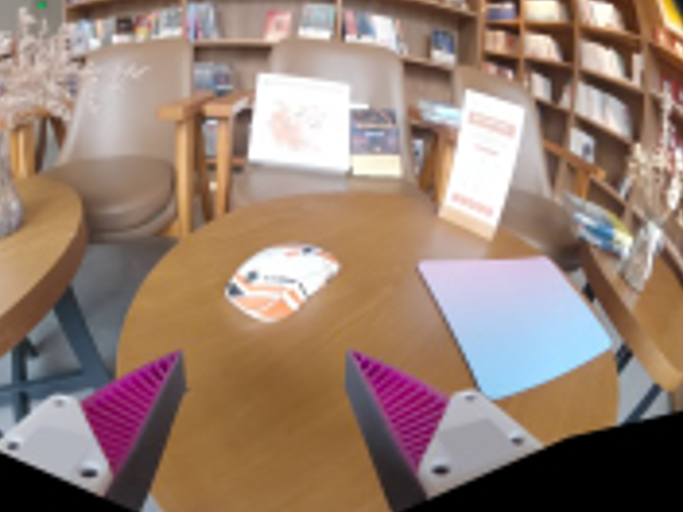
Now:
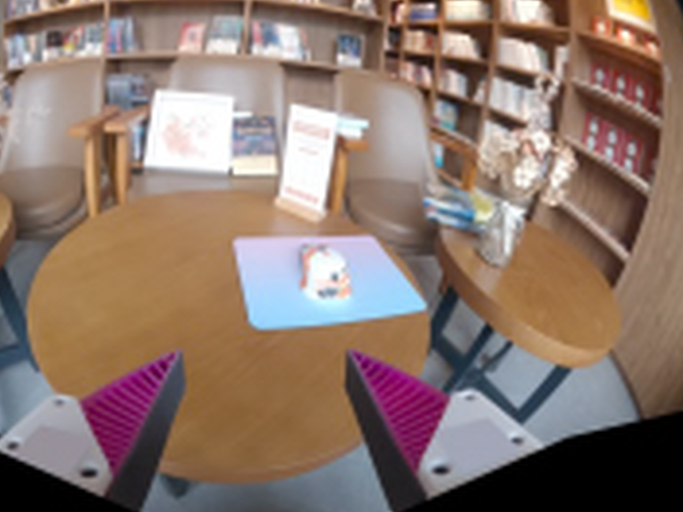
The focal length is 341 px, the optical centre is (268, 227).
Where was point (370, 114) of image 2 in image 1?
hidden
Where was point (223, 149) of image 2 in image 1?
[340, 144]
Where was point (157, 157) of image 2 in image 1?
[263, 149]
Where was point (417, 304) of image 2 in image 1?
[604, 340]
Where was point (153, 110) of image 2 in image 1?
[257, 95]
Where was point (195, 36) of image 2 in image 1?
[283, 25]
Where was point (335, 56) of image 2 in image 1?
[430, 51]
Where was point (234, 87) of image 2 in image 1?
[347, 75]
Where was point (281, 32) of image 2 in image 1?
[376, 23]
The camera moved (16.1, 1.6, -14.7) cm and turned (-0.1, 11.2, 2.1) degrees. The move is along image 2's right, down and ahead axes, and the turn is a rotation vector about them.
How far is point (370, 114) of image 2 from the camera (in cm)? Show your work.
In image 1: hidden, so can't triangulate
Depth: about 122.0 cm
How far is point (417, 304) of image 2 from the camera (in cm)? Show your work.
In image 1: (604, 340)
Lens distortion: too large to triangulate
Depth: about 46.0 cm
